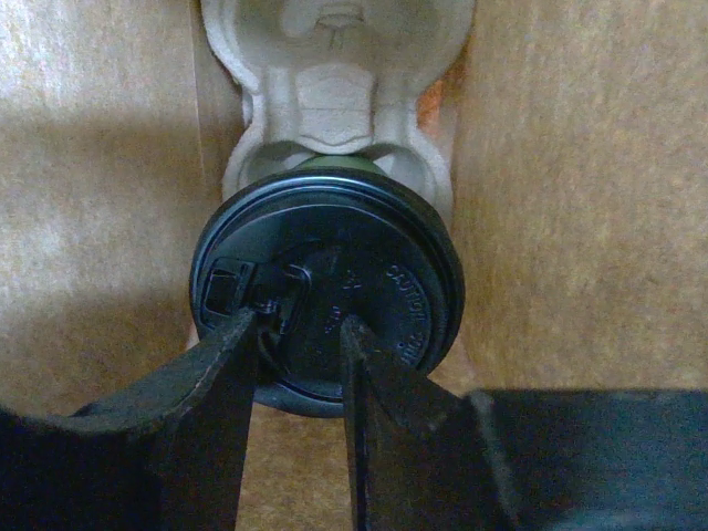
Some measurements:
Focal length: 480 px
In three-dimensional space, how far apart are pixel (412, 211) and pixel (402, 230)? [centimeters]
0.6 centimeters
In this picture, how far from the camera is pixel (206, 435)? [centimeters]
8.4 centimeters
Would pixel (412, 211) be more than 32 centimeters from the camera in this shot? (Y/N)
N
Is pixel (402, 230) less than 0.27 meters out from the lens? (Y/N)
Y
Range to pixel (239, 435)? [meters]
0.118 meters
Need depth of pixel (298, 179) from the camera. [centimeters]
13.5 centimeters
